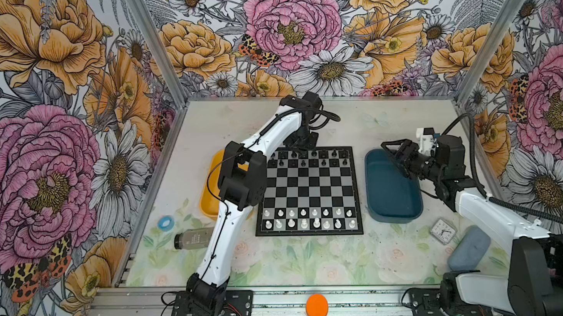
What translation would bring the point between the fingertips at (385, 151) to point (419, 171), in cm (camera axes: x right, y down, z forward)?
6.0, 4.3, -10.9
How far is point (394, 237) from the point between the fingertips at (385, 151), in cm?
25.9
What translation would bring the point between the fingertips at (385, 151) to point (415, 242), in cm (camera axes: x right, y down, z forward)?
8.7, 26.9, -0.6
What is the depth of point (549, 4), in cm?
82.3
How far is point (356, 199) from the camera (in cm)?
92.8
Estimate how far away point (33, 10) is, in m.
0.599
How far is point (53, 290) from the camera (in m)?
0.646
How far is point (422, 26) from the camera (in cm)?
102.1
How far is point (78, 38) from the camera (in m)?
0.718
